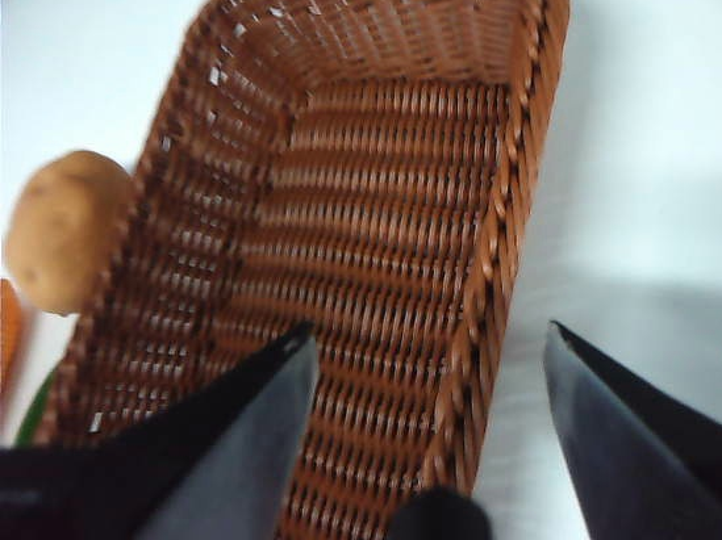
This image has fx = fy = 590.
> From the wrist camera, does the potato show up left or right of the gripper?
left
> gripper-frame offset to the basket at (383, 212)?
left 2.3 cm, down 2.5 cm and forward 15.9 cm
